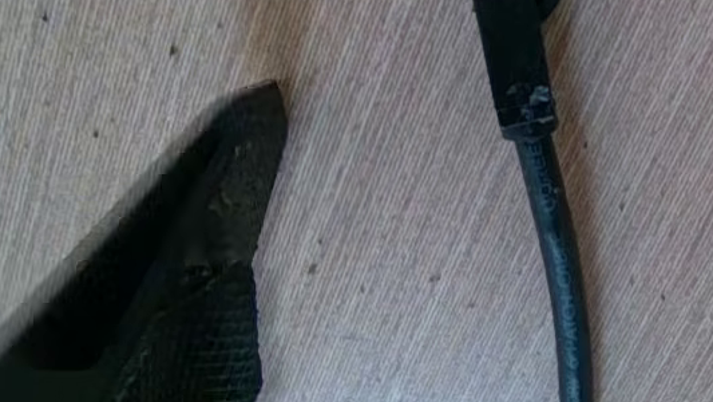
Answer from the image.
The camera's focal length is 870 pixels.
* **estimated 3D distance, pixel (234, 16) to pixel (527, 299) (meters):** 0.062
* **distance from camera to pixel (375, 253) (meters):** 0.143
* **camera-to-pixel (562, 263) distance (meters):** 0.131
* **distance from camera to pixel (513, 300) (meters):** 0.141
* **camera range to pixel (527, 299) (meters):** 0.140
* **distance between pixel (601, 130) and pixel (513, 300) (meters):** 0.032
* **pixel (601, 130) range from camera (meters):** 0.126
